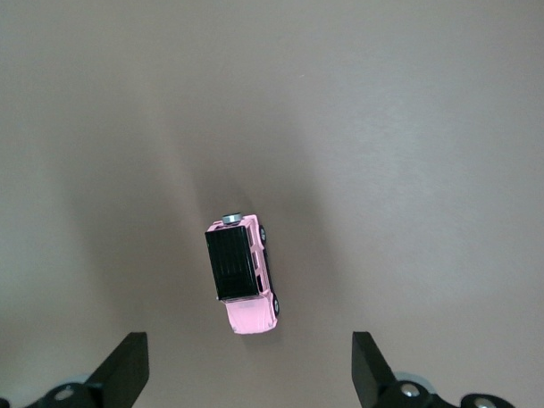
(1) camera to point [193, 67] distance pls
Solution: Approximately 38.5 cm.
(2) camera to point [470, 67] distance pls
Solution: Approximately 33.5 cm.
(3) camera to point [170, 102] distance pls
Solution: Approximately 39.3 cm.
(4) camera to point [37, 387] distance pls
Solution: Approximately 45.8 cm.
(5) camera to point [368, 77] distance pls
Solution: Approximately 35.3 cm.
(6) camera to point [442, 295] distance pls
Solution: Approximately 35.7 cm.
